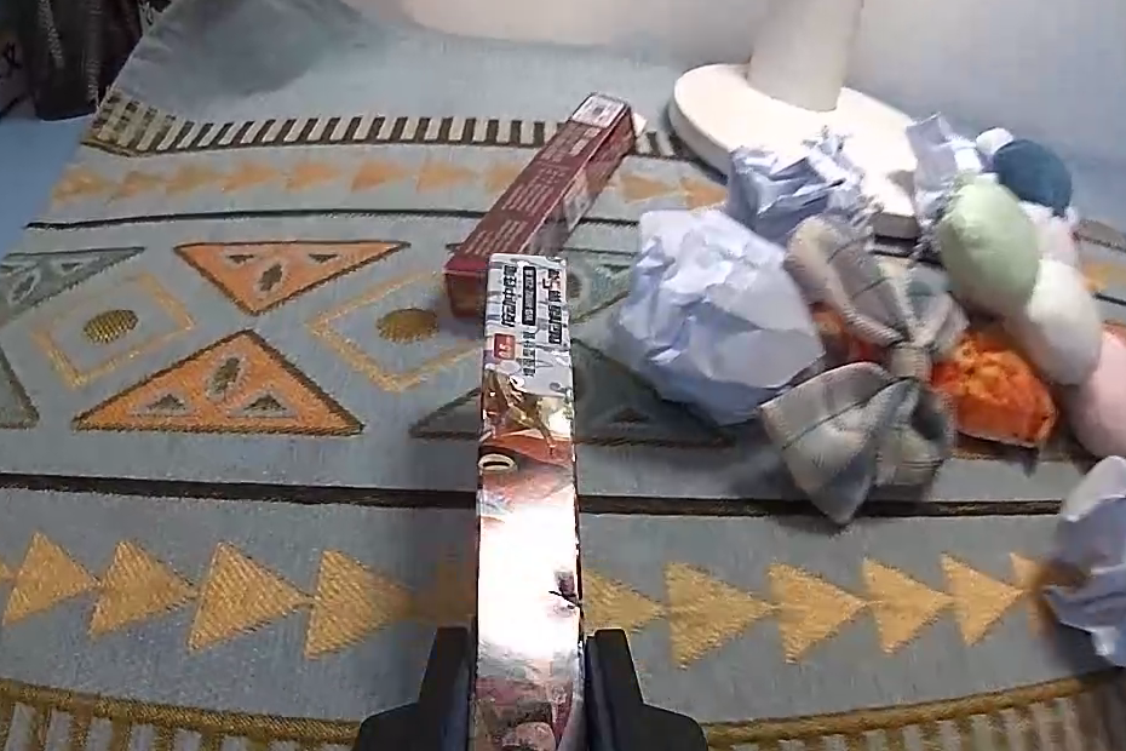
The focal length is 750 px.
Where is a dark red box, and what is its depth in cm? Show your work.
Position in the image: (545, 195)
Edges: (510, 183), (569, 235)
Span in the image = √((569 − 510)² + (235 − 183)²) = 79 px
True span ≈ 2.7 cm
Depth = focal length × true span / span in the image = 750 × 2.7 / 79 = 25.6 cm
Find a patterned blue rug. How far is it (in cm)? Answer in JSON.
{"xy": [149, 500], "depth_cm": 17.1}
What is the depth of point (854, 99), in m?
0.348
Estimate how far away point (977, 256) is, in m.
0.193
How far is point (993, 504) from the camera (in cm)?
19.2
